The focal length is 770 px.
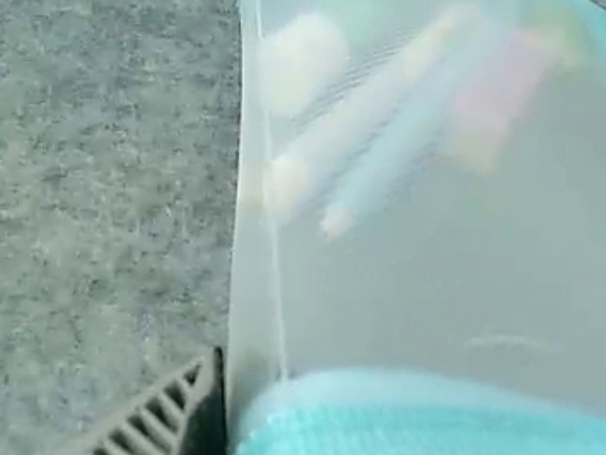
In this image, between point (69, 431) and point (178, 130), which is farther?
point (178, 130)

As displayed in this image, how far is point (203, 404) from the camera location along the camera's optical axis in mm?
117

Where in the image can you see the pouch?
(507, 307)

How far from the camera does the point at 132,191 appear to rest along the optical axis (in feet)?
0.80

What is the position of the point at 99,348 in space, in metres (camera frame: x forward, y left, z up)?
(0.213, 0.056, -0.034)

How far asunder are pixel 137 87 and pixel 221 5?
0.05 metres

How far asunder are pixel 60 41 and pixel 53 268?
0.302 feet

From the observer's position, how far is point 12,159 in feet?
0.81

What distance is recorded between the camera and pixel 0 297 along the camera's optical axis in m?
0.22

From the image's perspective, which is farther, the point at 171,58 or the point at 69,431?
the point at 171,58

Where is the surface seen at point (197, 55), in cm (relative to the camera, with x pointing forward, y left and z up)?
(27.6, 3.7, 6.0)

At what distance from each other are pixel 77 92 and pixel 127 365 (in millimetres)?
102

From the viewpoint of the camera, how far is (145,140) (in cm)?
25.4

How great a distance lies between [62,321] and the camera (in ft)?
0.71

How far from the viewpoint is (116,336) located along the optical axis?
0.21 metres

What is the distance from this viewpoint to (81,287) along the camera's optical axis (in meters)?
0.22
